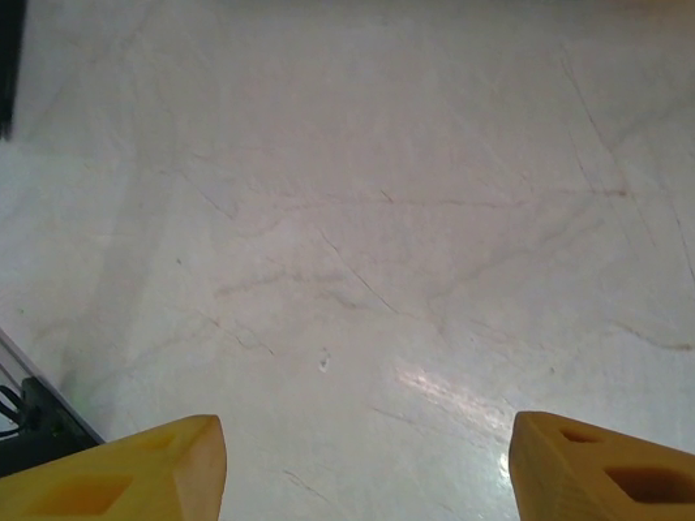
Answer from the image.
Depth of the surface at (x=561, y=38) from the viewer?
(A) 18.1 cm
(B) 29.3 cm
A
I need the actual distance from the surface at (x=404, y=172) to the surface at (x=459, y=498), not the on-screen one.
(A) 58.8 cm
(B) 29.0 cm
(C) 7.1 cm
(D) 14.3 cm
D
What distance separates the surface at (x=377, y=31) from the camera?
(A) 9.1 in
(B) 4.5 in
A
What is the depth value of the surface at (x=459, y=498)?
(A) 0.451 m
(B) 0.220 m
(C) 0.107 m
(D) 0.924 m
B
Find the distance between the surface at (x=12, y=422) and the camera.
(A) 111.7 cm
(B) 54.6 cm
B
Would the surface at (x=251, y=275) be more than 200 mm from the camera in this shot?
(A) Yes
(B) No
A
